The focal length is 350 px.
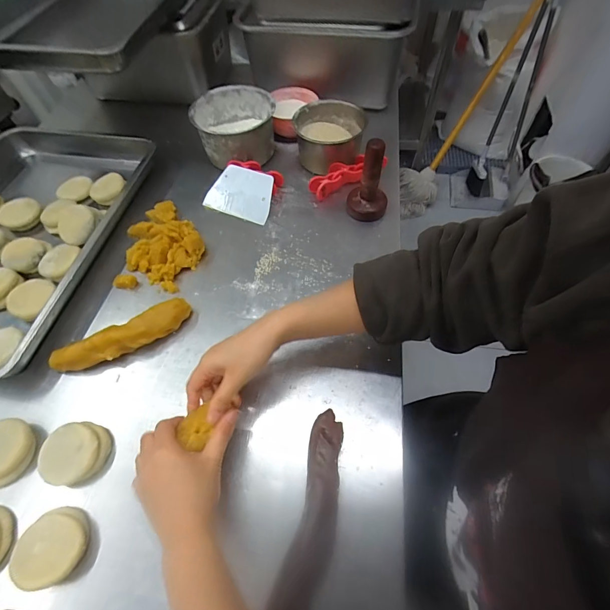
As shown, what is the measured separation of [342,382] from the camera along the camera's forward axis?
448 millimetres

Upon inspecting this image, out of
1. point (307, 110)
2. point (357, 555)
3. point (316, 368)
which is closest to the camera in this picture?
point (357, 555)

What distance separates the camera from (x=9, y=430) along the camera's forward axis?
41.6cm

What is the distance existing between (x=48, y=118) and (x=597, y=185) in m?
2.248

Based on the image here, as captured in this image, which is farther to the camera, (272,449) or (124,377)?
(124,377)

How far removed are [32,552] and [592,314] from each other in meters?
0.526

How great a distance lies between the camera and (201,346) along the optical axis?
486 mm

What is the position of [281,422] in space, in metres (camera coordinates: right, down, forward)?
(-0.029, 0.145, 0.428)

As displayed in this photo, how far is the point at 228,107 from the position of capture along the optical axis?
694 millimetres

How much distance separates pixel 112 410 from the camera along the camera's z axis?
0.447 m

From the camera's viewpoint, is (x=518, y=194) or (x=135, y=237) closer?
(x=135, y=237)

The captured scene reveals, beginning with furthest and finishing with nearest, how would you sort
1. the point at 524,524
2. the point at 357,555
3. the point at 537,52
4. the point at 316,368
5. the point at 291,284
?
the point at 537,52, the point at 291,284, the point at 316,368, the point at 357,555, the point at 524,524

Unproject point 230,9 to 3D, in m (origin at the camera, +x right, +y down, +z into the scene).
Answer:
(-0.251, -0.999, 1.173)

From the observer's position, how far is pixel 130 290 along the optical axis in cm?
54.1

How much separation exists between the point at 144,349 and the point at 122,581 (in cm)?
25.6

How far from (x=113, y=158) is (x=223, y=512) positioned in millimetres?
675

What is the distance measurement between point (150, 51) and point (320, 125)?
370mm

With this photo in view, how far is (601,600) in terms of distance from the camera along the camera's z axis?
12.5 centimetres

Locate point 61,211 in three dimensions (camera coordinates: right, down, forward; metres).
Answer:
(-0.407, -0.157, 0.581)

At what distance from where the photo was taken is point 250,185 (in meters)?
0.611

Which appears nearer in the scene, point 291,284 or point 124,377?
point 124,377

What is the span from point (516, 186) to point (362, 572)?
1.870 metres

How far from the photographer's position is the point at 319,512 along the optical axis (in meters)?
0.348
